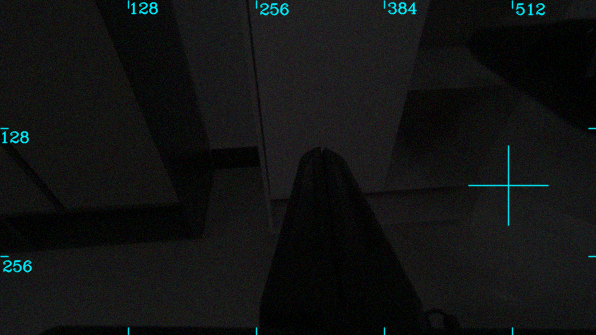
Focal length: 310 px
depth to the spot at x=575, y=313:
23.7 inches
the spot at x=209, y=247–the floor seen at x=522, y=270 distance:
27.8 inches
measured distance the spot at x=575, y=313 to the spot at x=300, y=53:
28.8 inches
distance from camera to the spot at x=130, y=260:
27.2 inches
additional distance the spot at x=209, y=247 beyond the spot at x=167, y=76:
5.0 inches
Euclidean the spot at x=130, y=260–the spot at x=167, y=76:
16.6 inches
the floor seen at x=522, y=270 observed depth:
26.2 inches
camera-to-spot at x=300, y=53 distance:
17.5 inches
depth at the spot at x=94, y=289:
25.4 inches
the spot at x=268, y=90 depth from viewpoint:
19.0 inches
